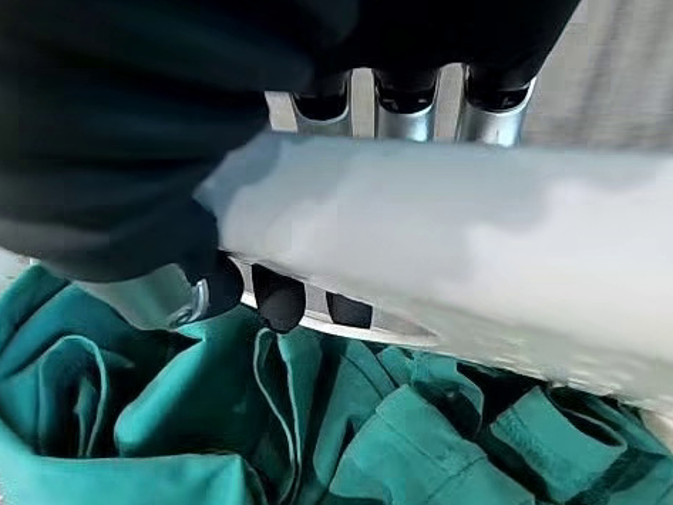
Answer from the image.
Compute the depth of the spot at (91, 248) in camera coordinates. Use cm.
Around 6.4 cm
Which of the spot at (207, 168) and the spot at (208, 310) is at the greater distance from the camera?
The spot at (208, 310)
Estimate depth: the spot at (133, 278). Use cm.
Around 7.4 cm
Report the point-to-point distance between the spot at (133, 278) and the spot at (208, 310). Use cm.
Around 1.9 cm
